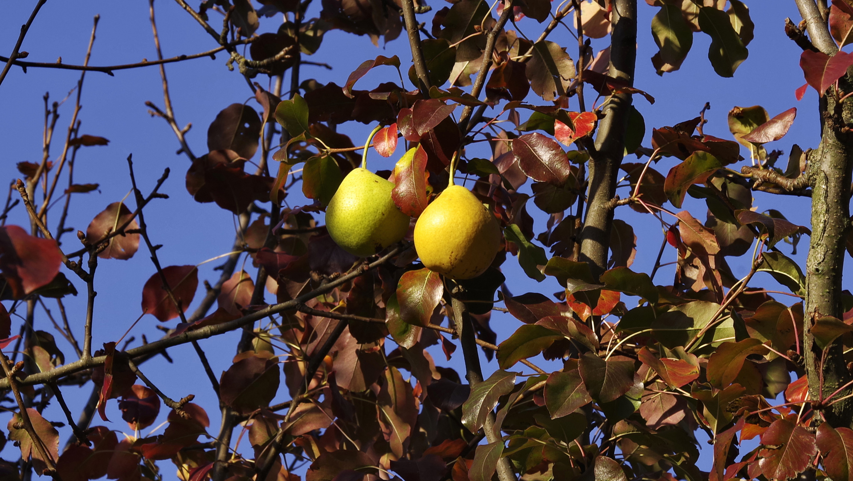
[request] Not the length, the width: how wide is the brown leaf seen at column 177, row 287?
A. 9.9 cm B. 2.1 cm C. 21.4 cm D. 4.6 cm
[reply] D
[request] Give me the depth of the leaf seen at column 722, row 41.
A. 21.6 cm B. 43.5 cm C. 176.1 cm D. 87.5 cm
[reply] D
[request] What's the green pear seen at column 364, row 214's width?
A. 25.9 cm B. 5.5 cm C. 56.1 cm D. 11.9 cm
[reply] B
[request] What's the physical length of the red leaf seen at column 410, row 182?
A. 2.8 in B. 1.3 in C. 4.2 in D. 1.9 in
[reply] D
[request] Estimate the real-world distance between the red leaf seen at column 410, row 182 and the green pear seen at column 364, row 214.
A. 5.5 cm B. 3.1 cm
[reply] A
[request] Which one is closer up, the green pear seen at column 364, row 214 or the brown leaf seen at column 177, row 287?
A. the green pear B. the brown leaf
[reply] A
